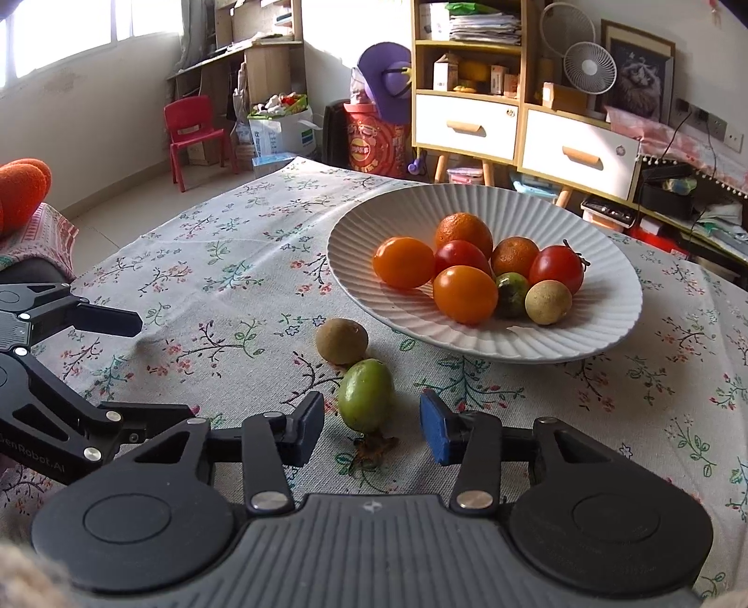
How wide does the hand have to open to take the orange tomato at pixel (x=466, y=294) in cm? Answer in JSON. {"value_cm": 3}
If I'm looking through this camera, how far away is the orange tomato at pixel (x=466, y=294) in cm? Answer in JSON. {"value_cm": 17}
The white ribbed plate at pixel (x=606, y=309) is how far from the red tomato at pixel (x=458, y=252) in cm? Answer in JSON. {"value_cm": 10}
